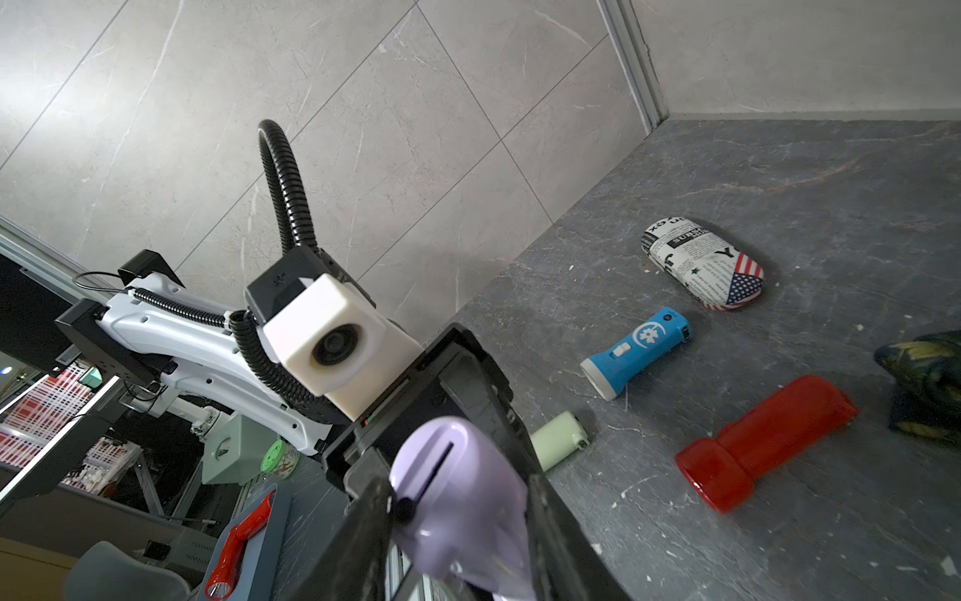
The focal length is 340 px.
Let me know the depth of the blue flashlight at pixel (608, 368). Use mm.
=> 361mm.
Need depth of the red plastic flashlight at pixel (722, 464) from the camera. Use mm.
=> 253mm.
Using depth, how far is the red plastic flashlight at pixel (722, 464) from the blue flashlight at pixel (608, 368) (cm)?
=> 12.5cm.
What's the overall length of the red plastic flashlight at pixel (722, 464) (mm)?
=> 120mm.
